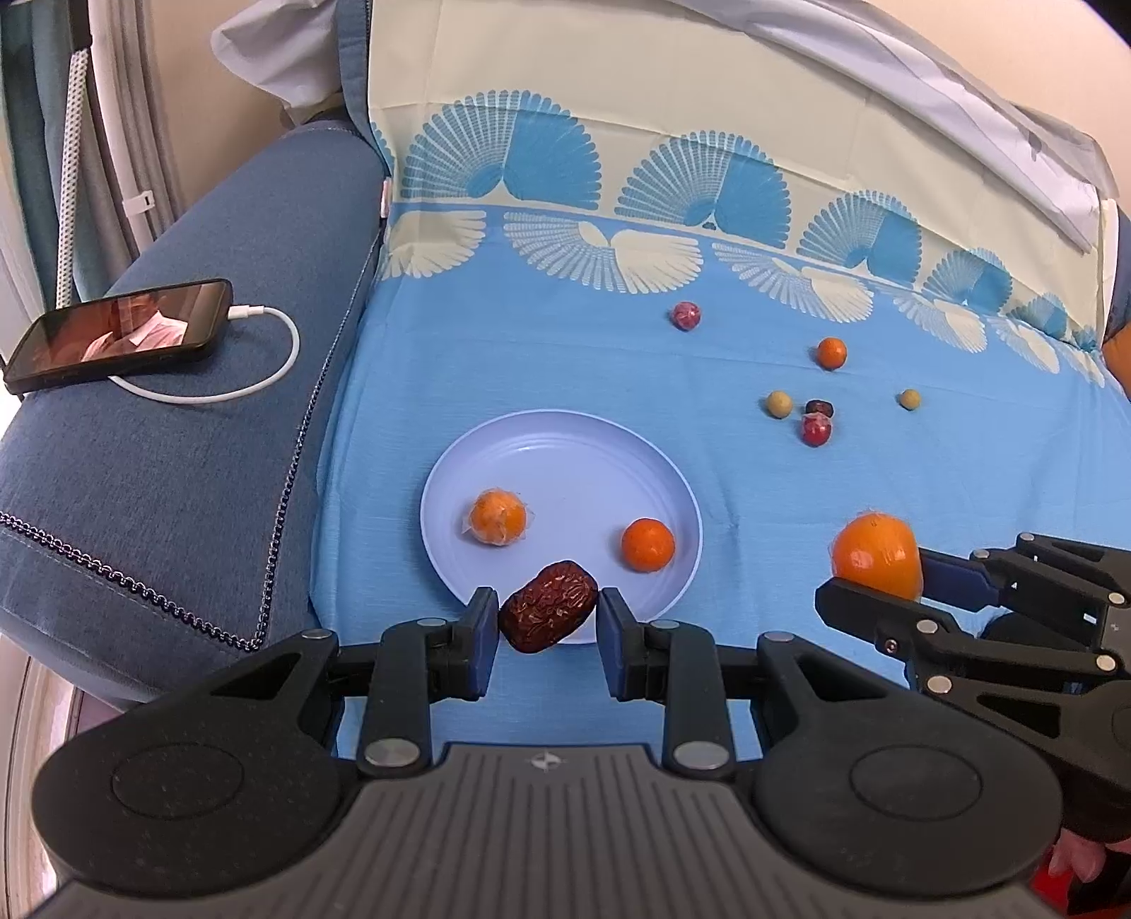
> Edge to edge, how wide is the small tangerine at <648, 543>? (Unit: cm) Answer in a sentence.
The small tangerine at <648, 543> measures 3.8 centimetres across.
> between the dark date at <821, 406> and the wrinkled brown date at <547, 606> which is further from camera
Answer in a sentence.
Measured from the camera, the farther of the dark date at <821, 406> and the wrinkled brown date at <547, 606> is the dark date.
> What's the camera depth reading for the pale blue plate at <565, 452>? (Unit: cm) Answer in a sentence.
The camera sees the pale blue plate at <565, 452> at a depth of 41.5 centimetres.
> How far off is the phone at <119, 333> from whoever took this picture? (Unit: cm) Answer in a sentence.
The z-distance from the camera to the phone at <119, 333> is 22.1 centimetres.
